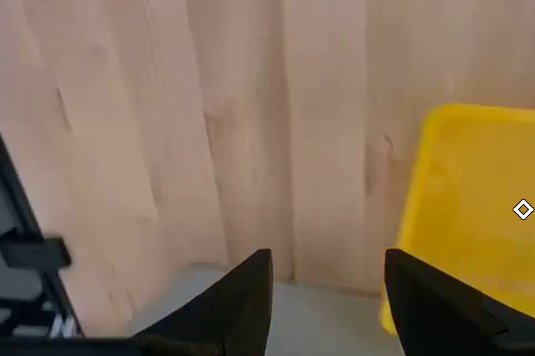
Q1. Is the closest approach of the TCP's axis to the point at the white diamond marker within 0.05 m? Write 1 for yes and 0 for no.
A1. 0

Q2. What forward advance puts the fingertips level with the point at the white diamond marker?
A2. about 0.085 m

